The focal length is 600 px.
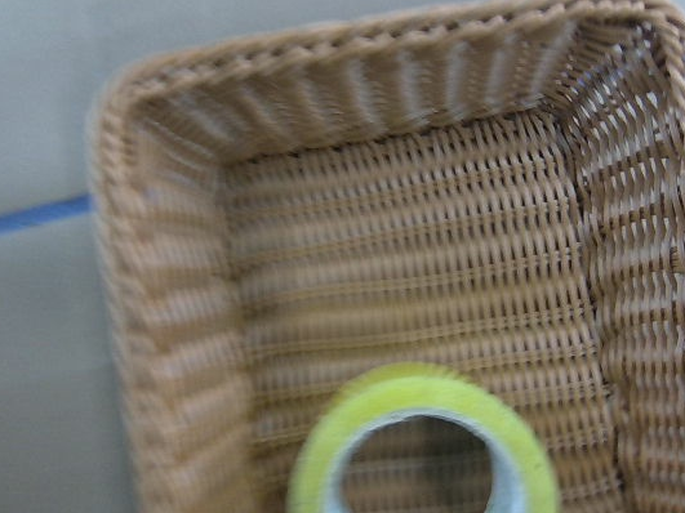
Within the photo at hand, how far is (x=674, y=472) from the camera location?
9.98 inches

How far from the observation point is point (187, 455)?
24.9 cm

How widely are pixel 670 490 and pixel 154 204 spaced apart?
25.4cm

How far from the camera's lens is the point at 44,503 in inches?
11.94

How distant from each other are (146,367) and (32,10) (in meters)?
0.204

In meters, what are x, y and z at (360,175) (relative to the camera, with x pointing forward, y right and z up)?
(0.294, 0.009, 0.040)

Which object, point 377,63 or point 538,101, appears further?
point 538,101

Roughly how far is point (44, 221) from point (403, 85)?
7.55 inches

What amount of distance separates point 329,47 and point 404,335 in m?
0.138

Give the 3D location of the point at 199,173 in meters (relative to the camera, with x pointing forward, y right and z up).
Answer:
(0.283, -0.067, 0.039)

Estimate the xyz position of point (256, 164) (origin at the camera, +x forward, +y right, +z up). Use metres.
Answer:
(0.295, -0.042, 0.045)

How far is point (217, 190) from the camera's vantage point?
29.4 centimetres

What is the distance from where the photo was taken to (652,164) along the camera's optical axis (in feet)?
0.814

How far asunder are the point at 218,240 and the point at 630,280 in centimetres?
19.0

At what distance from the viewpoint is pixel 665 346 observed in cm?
25.0

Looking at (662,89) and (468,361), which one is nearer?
(662,89)

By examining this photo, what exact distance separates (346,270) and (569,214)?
111 mm

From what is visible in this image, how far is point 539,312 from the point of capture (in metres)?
0.286

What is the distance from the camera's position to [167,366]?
0.247m

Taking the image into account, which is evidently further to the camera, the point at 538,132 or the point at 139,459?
the point at 538,132

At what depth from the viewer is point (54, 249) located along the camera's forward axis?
0.307 metres
